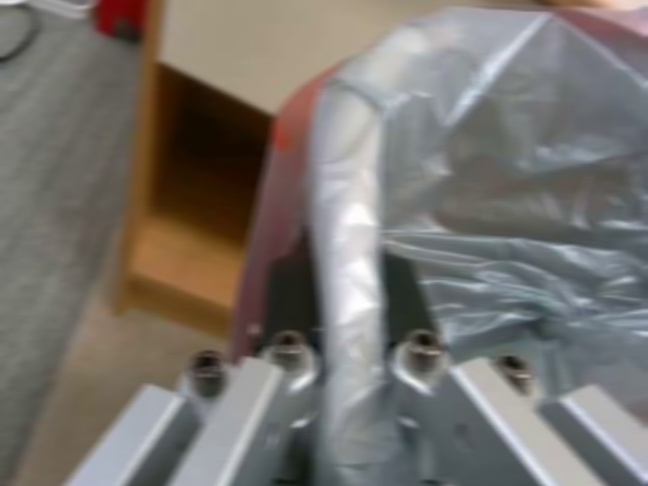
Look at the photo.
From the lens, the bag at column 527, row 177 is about 16.5 cm away.
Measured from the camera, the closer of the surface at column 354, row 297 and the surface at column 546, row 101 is the surface at column 354, row 297.
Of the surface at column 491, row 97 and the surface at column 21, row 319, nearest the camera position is the surface at column 491, row 97.
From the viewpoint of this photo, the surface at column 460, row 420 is 7.8 cm away.
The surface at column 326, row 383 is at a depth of 9.0 cm.
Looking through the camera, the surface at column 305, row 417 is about 9.0 cm away.
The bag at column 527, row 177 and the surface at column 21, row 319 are 50.9 cm apart.
